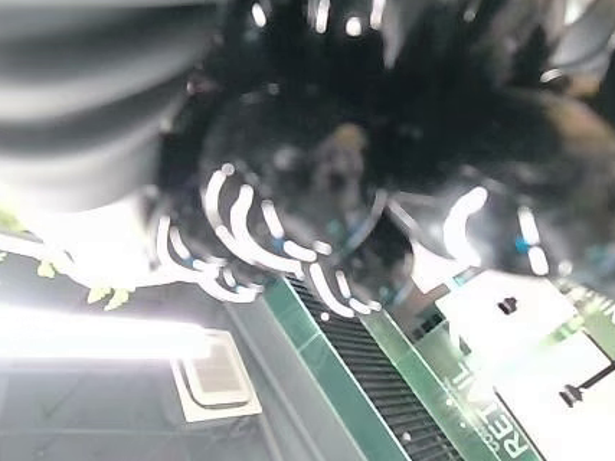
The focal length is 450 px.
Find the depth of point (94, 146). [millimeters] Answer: 75 mm
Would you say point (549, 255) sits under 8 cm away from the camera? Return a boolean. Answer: true
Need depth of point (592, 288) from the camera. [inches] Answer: 2.7 in
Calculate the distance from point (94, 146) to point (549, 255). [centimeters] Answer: 7.2 cm
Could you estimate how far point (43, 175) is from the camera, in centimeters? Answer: 8.0 cm
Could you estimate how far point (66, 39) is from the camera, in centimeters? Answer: 6.0 cm
